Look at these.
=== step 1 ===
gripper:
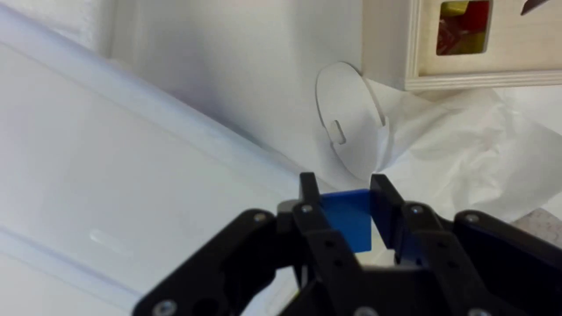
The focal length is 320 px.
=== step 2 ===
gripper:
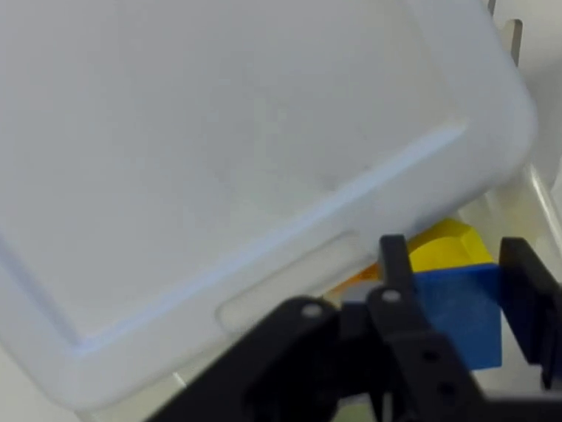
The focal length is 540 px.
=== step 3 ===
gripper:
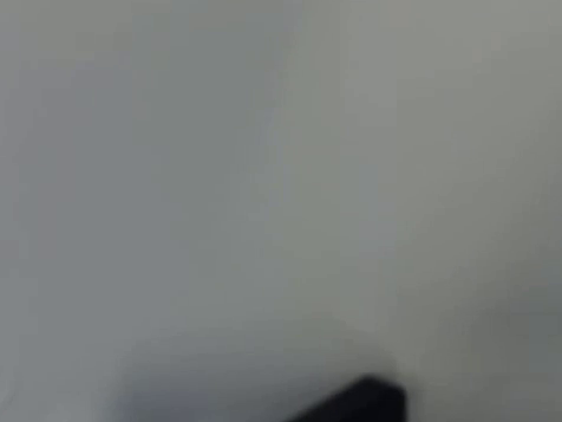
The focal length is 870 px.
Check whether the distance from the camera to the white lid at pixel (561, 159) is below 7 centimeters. No.
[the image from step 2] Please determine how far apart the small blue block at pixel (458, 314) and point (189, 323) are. 9.4 centimeters.
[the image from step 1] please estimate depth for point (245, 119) 37.5 centimeters.
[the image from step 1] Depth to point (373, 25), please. 31.6 centimeters.
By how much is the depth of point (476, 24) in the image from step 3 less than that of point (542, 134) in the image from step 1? 19.1 centimeters.
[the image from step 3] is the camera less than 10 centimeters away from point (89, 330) No.
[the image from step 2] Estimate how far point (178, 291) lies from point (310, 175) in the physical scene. 6.3 centimeters.
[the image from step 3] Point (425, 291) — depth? 14.5 centimeters.
